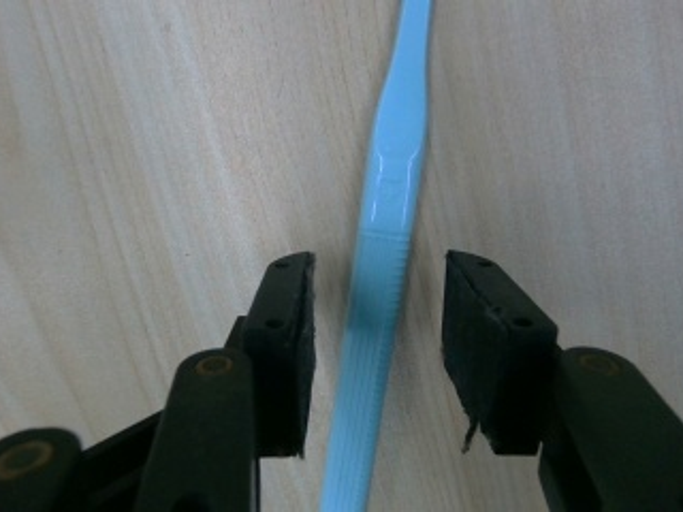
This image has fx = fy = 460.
The distance from the camera to the blue toothbrush at (383, 244) comes out to 11.0 centimetres.
From where the picture was taken, the spot at pixel (370, 350) is about 11.5 centimetres away.
The vector from the blue toothbrush at (383, 244) to the spot at pixel (370, 350) has a length of 2.7 centimetres.
Between the spot at pixel (391, 88) and the spot at pixel (380, 376), the distance is 6.9 centimetres.
The spot at pixel (391, 88) has a depth from the camera of 10.5 centimetres.
The spot at pixel (427, 269) lies at roughly 11.7 centimetres from the camera.
The spot at pixel (432, 248) is at a depth of 11.6 centimetres.
